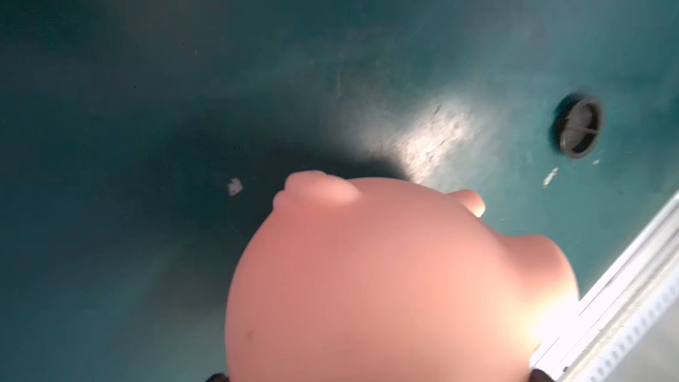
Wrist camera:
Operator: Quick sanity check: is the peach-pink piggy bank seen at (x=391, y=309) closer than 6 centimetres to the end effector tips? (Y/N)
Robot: Y
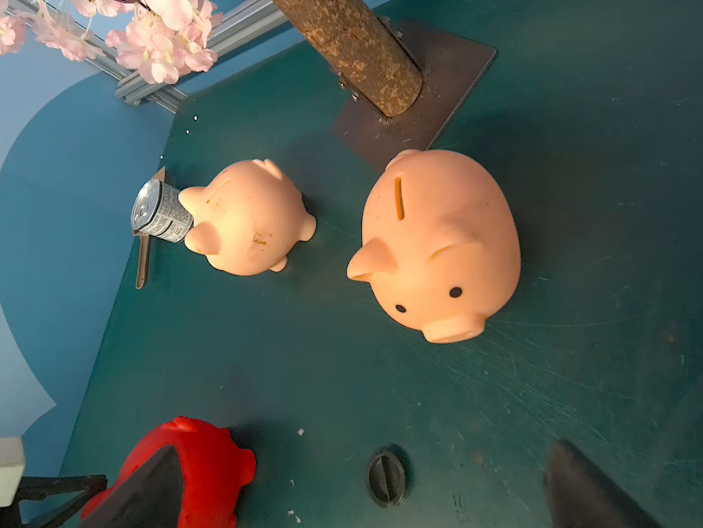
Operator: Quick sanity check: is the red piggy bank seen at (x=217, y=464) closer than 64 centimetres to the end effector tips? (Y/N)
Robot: Y
